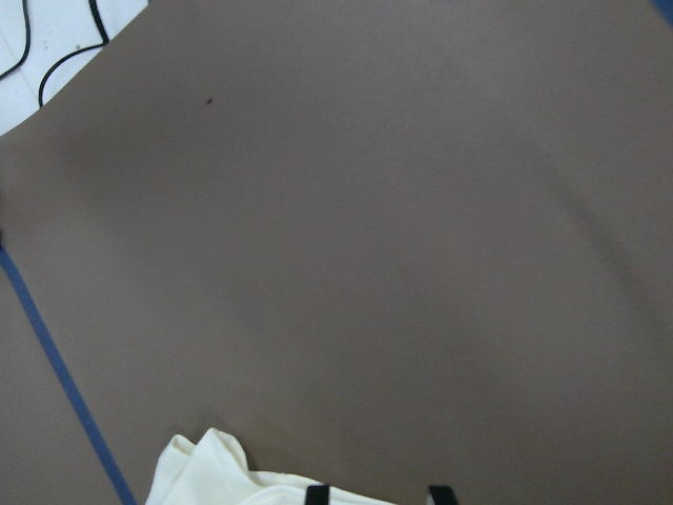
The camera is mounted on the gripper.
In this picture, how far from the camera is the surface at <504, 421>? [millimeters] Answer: 267 millimeters
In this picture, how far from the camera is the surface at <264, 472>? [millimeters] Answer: 307 millimeters
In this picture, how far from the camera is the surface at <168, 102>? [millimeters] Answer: 333 millimeters
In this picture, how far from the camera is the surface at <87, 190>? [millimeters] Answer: 351 millimeters
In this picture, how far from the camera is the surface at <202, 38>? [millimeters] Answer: 325 millimeters
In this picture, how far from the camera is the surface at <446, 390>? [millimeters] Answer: 276 millimeters
